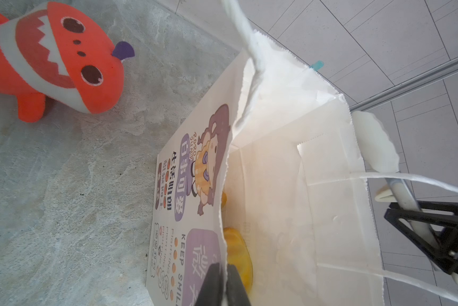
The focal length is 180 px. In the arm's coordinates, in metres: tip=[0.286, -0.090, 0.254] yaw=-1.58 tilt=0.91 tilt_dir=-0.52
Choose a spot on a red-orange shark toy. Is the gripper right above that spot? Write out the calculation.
Red-orange shark toy: pixel (49, 53)
Going straight down, the gripper lands at: (195, 257)
Error right in the picture ≈ -0.136 m
Error up in the picture ≈ 0.197 m
Picture right, in the arm's axes = (cos(yaw), sin(yaw)) = (cos(-1.58), sin(-1.58)) = (-0.009, -1.000)
Picture up, in the arm's axes = (-sin(yaw), cos(yaw)) = (1.000, -0.009)
Move = error right × picture right + error up × picture up = -0.136 × (-0.009, -1.000) + 0.197 × (1.000, -0.009) = (0.198, 0.134) m
Goal = tip + move = (0.286, -0.090) + (0.198, 0.134) = (0.484, 0.044) m
Distance to move = √(0.198² + 0.134²) = 0.239 m
Lined up (within 0.02 m)? 0.239 ≥ 0.02, so no
